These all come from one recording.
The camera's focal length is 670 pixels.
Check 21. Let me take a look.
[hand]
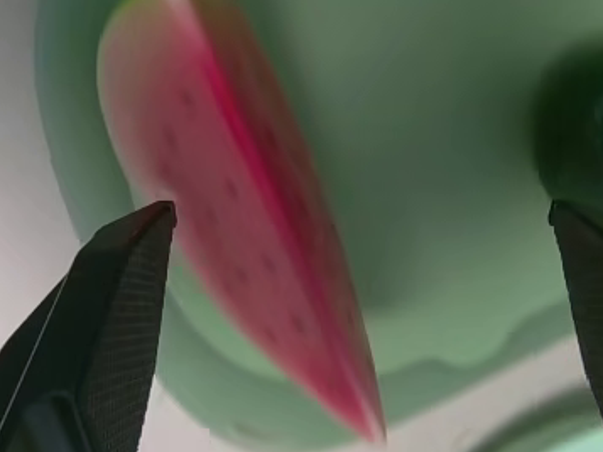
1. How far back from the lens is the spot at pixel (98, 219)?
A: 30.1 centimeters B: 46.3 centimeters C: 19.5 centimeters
C
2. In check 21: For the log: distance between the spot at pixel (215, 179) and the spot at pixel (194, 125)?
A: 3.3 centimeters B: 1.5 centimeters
B
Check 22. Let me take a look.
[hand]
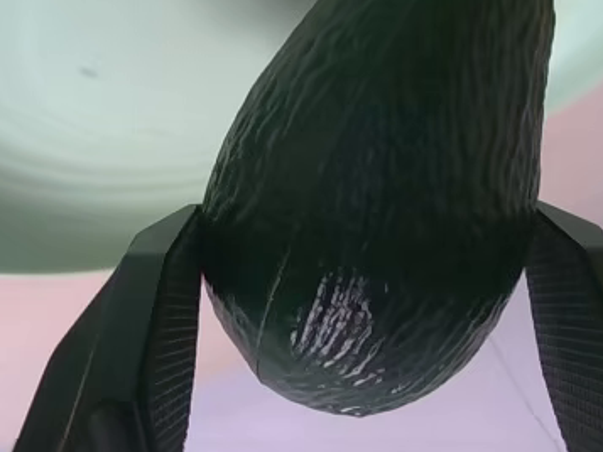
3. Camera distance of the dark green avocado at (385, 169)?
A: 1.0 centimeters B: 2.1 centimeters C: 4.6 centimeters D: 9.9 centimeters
D
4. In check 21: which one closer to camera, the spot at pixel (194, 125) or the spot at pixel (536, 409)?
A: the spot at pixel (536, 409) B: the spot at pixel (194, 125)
B
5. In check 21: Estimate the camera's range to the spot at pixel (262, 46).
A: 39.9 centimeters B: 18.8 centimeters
B
